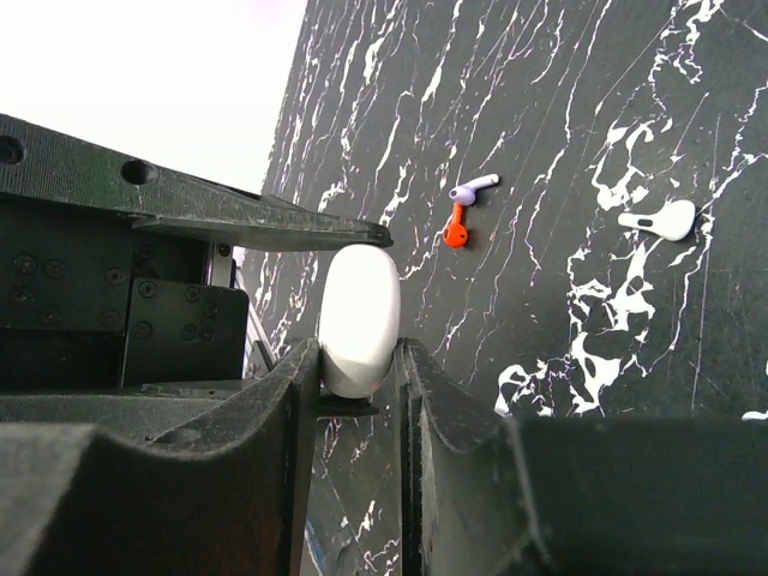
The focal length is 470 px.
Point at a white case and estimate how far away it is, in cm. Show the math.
Position in the image: (358, 306)
Edges: (352, 398), (365, 245)
Apparent span = sqrt((365 - 352)**2 + (398 - 245)**2) = 154 px
Real span ~ 4.6 cm
Distance = focal length * real span / apparent span = 470 * 4.6 / 154 = 14.0 cm
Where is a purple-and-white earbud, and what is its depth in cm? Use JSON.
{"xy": [474, 186], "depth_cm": 29.7}
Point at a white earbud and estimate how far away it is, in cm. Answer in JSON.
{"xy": [658, 220], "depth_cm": 19.3}
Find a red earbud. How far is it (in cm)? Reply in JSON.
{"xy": [455, 226], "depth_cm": 30.0}
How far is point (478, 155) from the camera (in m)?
0.306
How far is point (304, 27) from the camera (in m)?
0.636
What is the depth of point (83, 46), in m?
0.581
